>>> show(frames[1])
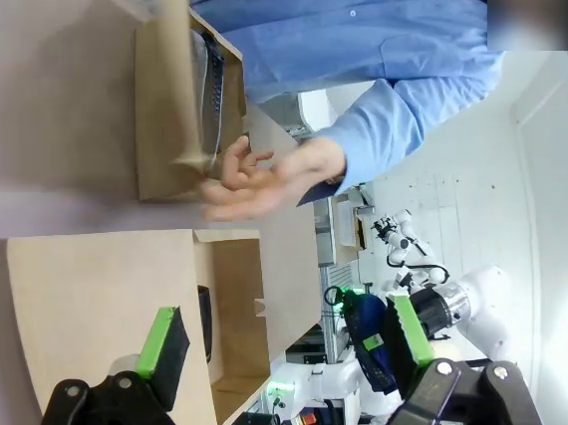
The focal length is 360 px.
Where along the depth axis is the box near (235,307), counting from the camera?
approx. 1.8 feet

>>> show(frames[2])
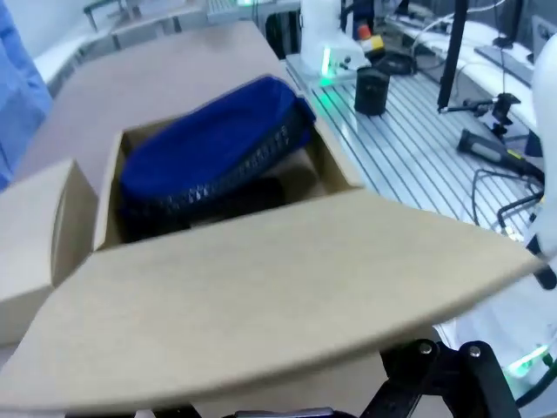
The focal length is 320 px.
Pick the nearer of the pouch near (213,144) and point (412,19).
the pouch near (213,144)

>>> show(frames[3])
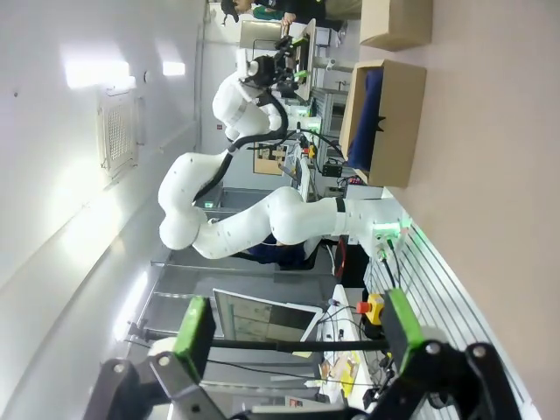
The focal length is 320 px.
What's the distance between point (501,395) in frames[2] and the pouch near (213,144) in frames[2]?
approx. 1.0 feet

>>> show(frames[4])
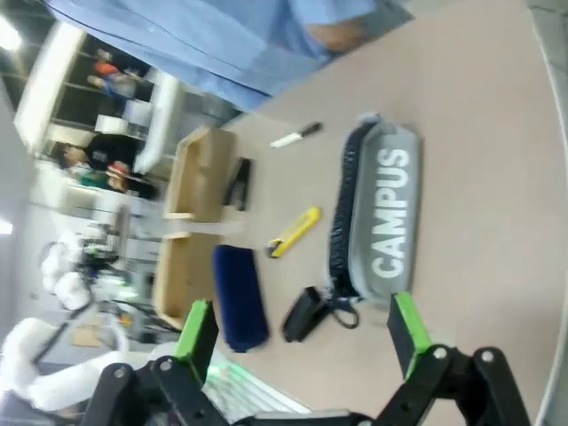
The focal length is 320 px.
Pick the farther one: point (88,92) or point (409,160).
point (88,92)

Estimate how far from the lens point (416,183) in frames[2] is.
approx. 1.9 feet

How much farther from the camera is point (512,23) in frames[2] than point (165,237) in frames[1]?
1.8 feet

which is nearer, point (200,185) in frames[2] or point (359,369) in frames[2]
point (359,369) in frames[2]

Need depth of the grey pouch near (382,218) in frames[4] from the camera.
approx. 1.1 feet

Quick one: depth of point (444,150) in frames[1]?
approx. 10.5 feet

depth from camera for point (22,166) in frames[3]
approx. 4.9 feet

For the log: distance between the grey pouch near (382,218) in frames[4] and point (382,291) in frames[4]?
approx. 0.3 feet

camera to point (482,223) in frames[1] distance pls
approx. 10.0 feet

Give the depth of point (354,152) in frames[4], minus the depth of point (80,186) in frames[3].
-6.0 feet

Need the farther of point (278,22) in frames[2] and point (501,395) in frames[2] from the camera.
point (278,22) in frames[2]

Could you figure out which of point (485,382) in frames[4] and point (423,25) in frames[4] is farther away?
point (423,25) in frames[4]

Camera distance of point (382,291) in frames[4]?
approx. 1.1 feet

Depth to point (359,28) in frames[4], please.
approx. 1.6 feet

